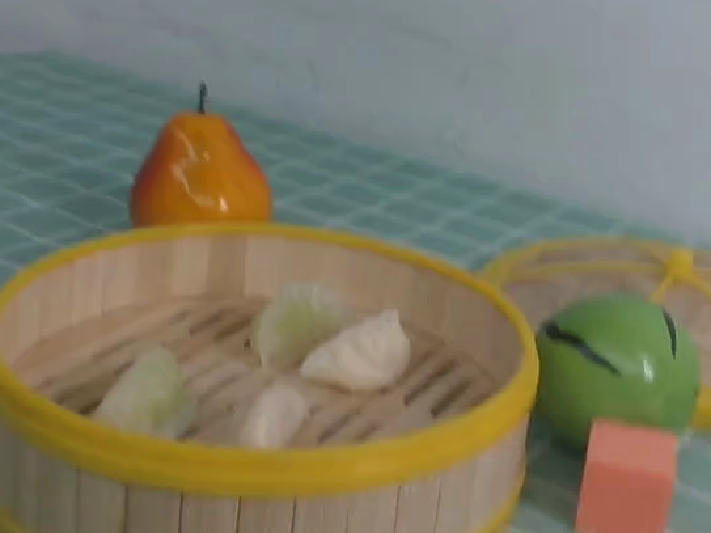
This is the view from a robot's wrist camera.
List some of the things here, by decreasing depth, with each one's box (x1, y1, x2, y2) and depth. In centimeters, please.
1. orange pear: [130, 83, 272, 227]; 66.6 cm
2. white dumpling: [251, 284, 348, 368]; 56.0 cm
3. white dumpling: [300, 310, 411, 392]; 52.0 cm
4. green round fruit: [536, 295, 701, 449]; 51.5 cm
5. white dumpling: [238, 382, 310, 450]; 49.7 cm
6. white dumpling: [92, 347, 196, 439]; 46.8 cm

